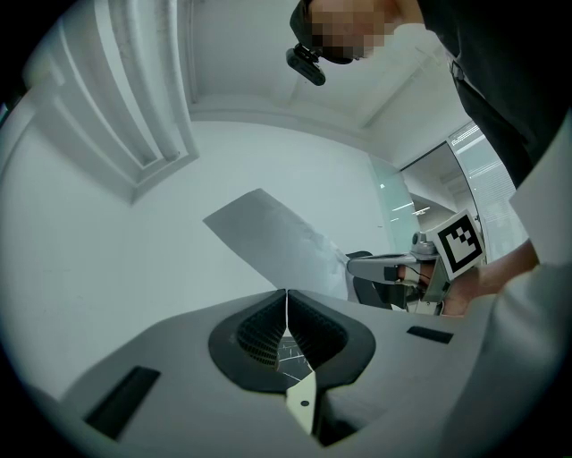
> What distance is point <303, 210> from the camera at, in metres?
Point <303, 210> is at a depth of 1.12m.
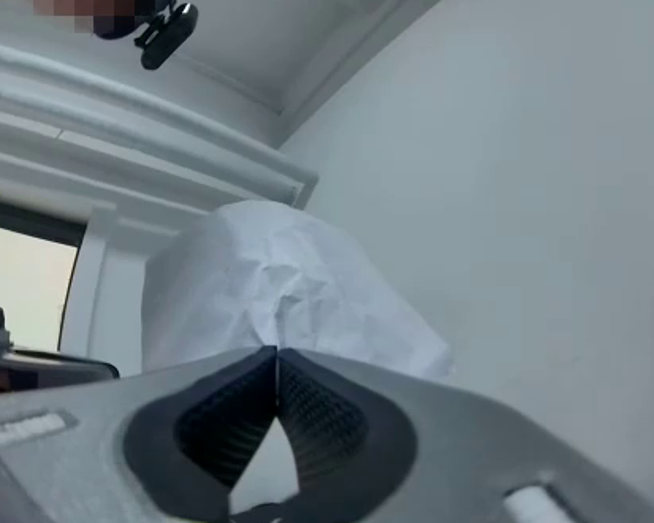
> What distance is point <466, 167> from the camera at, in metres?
Point <466, 167> is at a depth of 0.79m.
